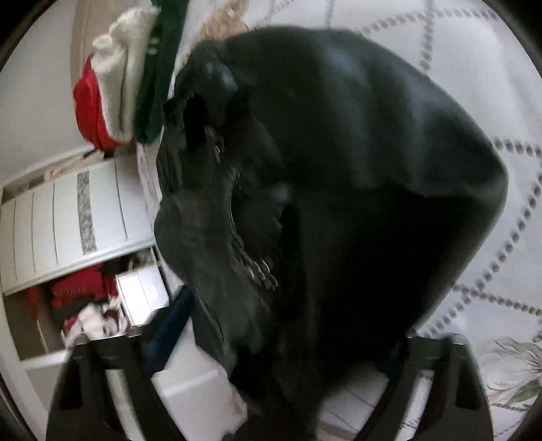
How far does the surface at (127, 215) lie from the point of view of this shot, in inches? I'd say 59.2 inches.
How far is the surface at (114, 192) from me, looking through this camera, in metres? It's about 1.493 metres away.
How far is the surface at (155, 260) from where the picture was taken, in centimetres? Estimated at 159.5 centimetres.
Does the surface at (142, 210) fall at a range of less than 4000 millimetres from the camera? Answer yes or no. yes
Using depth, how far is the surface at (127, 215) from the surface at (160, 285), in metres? Best guess: 0.661 metres.
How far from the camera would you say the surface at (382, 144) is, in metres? It's 0.081 metres away.
